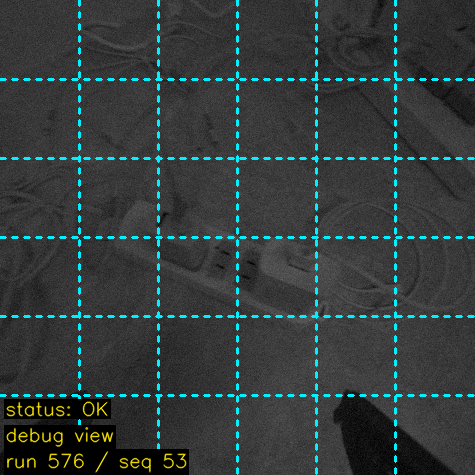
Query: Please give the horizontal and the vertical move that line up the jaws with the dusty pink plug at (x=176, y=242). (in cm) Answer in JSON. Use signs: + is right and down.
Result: {"right_cm": -2.8, "down_cm": -0.7}
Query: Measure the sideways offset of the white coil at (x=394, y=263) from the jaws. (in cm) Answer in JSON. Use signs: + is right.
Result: {"right_cm": 16.1}
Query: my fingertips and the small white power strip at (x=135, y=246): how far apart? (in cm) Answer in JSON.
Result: {"result_cm": 17.2}
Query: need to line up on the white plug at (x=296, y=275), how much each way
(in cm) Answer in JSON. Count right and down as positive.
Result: {"right_cm": 4.8, "down_cm": -0.1}
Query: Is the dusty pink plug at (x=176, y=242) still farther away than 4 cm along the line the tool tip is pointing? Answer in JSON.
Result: {"result": true}
